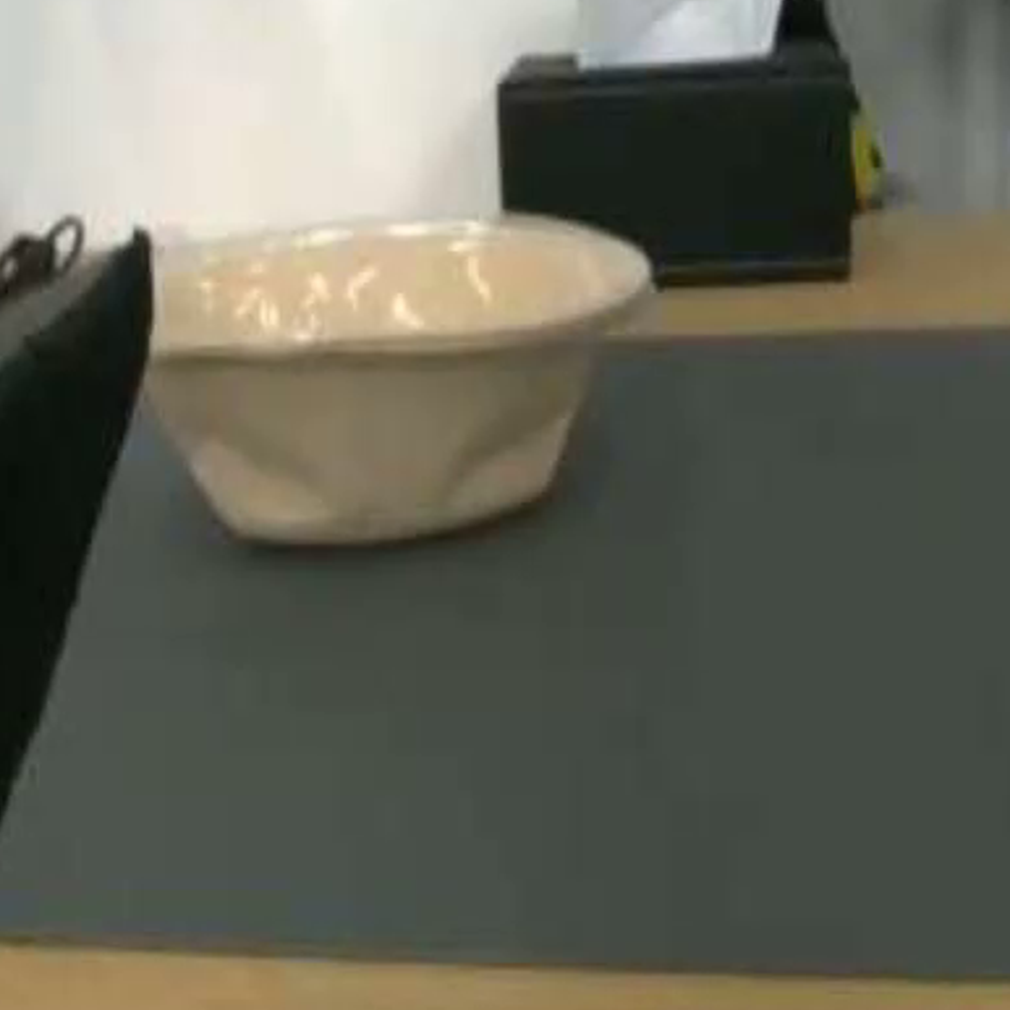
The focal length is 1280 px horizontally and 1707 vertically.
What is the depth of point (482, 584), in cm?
44.4
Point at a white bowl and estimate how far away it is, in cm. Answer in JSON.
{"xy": [354, 383], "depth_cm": 42.5}
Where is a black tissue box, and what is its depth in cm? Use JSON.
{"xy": [720, 166], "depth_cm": 71.4}
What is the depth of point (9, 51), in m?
0.920
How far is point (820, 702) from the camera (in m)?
0.372
